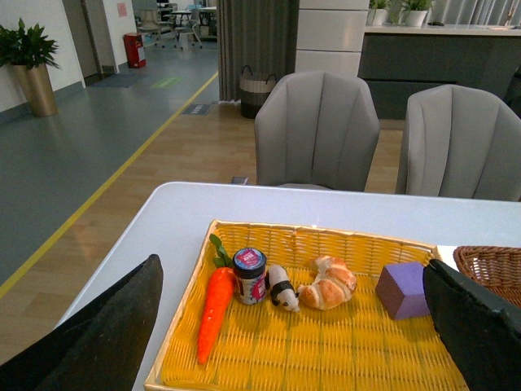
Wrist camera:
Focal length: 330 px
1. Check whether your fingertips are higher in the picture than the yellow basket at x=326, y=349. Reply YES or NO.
YES
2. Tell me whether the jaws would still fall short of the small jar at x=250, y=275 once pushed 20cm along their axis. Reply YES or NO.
YES
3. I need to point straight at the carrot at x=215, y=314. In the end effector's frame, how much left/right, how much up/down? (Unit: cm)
left: 7cm / down: 29cm
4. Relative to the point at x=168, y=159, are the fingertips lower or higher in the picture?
lower
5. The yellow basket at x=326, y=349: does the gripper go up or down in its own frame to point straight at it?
down
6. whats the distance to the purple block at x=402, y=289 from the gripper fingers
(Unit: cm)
approx. 41cm
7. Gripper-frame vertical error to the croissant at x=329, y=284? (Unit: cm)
down: 28cm
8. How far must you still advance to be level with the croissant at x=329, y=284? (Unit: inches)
approx. 11in
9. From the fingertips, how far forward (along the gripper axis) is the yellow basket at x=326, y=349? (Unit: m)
approx. 0.20m
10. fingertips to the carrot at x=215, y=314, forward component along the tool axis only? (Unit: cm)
approx. 23cm
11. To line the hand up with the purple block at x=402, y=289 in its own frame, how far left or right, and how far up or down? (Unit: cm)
right: 19cm / down: 26cm
